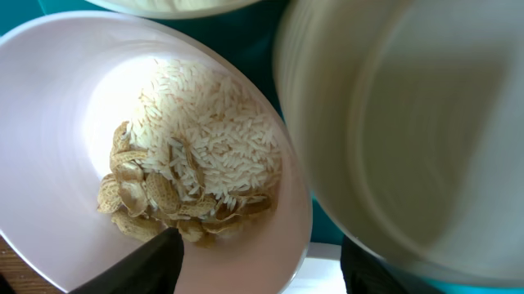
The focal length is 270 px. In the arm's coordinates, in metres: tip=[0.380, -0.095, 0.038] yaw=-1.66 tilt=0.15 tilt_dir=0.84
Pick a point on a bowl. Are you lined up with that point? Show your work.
Bowl: at (64, 50)
Where the gripper would land: (268, 202)
Gap right in the image ≈ -0.065 m
Gap up in the image ≈ 0.064 m
Image right, in the arm's axes = (cos(yaw), sin(yaw)) = (cos(-1.66), sin(-1.66)) = (-0.089, -0.996)
Image up, in the arm's axes = (-sin(yaw), cos(yaw)) = (0.996, -0.089)
Move = gap right × image right + gap up × image up = -0.065 × (-0.089, -0.996) + 0.064 × (0.996, -0.089) = (0.070, 0.059) m
Target = tip + move = (0.380, -0.095) + (0.070, 0.059) = (0.450, -0.036) m
Distance to move = √(0.070² + 0.059²) = 0.092 m
Lined up (within 0.02 m)? 0.092 ≥ 0.02, so no
